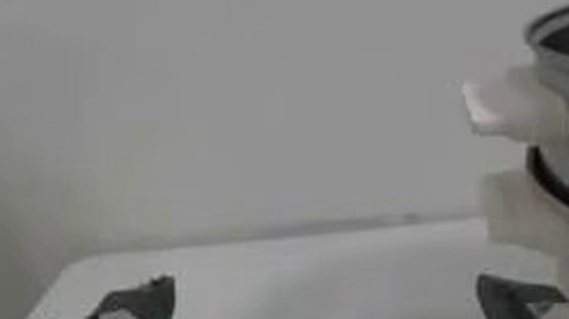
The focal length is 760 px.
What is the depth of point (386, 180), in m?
0.72
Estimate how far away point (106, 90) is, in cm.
72.7
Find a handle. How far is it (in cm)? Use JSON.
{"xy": [515, 109], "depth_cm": 36.2}
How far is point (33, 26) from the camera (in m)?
0.72
